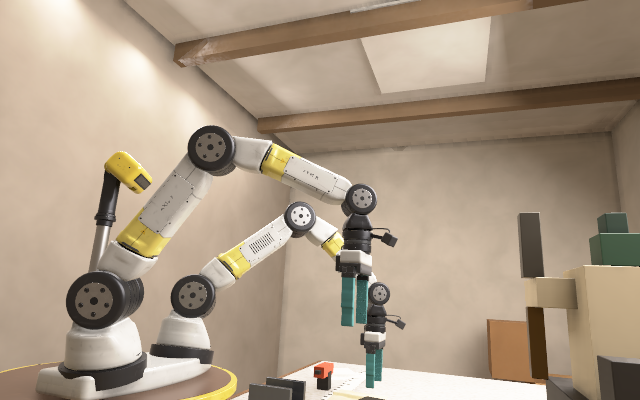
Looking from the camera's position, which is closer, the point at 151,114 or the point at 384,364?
the point at 151,114

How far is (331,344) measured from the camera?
12.288ft

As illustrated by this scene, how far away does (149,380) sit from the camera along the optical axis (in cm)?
87.3

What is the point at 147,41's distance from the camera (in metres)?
2.35

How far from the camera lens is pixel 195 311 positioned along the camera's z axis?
1091 mm

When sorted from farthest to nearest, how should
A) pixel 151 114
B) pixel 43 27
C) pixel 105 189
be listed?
pixel 151 114, pixel 43 27, pixel 105 189

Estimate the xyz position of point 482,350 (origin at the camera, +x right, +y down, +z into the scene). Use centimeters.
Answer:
(135.3, 125.3, 332.6)

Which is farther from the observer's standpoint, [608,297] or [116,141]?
[116,141]

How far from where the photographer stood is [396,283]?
3.68 meters

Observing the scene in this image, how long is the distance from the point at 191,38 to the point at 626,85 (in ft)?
9.17

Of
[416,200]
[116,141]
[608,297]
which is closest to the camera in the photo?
[608,297]

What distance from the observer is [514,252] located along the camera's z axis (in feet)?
11.22

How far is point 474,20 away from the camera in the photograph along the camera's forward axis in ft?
6.96

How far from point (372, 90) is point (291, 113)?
77.3 cm

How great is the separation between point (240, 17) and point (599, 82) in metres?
2.36

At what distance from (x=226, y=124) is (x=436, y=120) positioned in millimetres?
1734

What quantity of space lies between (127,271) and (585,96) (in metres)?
2.97

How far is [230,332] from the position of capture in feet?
10.17

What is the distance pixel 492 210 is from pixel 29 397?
3496mm

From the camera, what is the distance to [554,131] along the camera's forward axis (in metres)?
3.46

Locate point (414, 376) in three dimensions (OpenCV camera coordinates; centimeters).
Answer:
(43.3, 80.9, 183.0)

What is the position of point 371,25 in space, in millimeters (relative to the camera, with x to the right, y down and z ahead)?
(265, -900, 2059)
